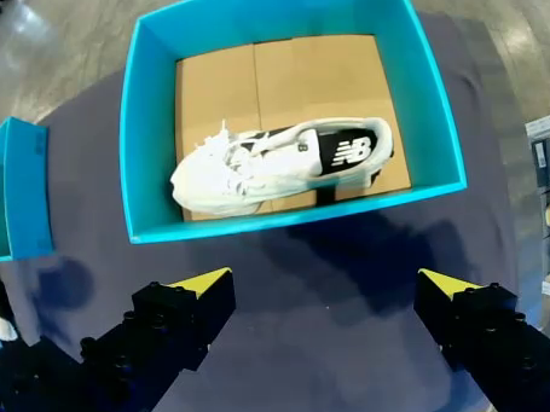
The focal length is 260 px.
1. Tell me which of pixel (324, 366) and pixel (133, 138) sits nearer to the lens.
Pixel (133, 138)
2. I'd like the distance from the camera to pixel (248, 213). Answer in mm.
322 millimeters
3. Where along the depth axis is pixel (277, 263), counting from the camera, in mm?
372 millimeters
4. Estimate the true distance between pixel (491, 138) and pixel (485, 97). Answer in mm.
85 millimeters
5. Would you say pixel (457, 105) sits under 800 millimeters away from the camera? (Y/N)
Y
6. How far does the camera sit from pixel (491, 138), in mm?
327 millimeters
